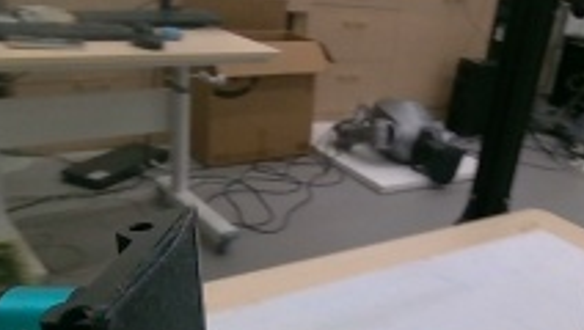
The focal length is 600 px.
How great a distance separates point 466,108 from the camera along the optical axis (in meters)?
3.31

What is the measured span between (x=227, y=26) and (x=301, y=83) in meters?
0.42

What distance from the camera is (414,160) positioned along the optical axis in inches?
105.32

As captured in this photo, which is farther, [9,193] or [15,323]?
[9,193]

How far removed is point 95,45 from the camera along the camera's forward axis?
5.121 feet

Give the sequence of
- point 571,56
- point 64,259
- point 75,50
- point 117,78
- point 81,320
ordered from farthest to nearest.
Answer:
point 571,56 → point 117,78 → point 64,259 → point 75,50 → point 81,320

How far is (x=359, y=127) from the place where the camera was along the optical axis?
282.1cm

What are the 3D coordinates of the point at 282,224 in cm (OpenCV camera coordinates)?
(-3.1, 21.4, 213.8)

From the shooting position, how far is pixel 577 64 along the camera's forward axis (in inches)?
156.29

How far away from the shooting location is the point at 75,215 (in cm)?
207.1

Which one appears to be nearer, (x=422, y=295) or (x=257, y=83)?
(x=422, y=295)

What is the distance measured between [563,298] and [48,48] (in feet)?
4.27

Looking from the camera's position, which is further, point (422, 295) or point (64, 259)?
point (64, 259)

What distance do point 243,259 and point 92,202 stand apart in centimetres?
65.5

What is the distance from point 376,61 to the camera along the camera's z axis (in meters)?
3.29

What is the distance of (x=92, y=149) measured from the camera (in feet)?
8.69

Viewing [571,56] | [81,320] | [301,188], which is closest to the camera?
[81,320]

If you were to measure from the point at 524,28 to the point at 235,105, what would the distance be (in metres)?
1.40

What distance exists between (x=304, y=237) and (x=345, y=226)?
0.609 ft

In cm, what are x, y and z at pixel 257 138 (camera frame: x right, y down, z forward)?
(-14.5, -11.0, 267.5)

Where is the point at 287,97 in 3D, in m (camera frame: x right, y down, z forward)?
(-0.012, -0.292, 2.687)

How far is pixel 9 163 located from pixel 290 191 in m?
1.11

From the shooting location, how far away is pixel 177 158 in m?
2.10
